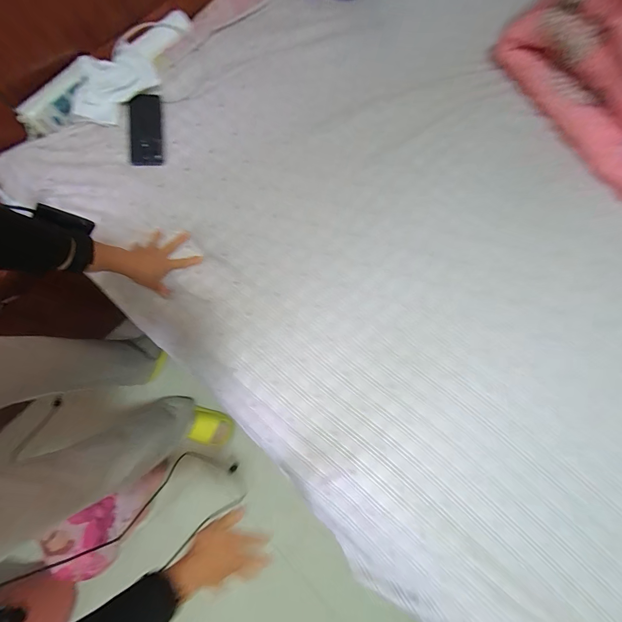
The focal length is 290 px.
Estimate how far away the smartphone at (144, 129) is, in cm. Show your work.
Edges: (144, 93), (147, 166)
Real size across the view ≈ 16.2 cm
Size in the image = √((147 − 144)² + (166 − 93)²) = 73 px
Depth = focal length × real size / size in the image = 290 × 16.2 / 73 = 64.4 cm
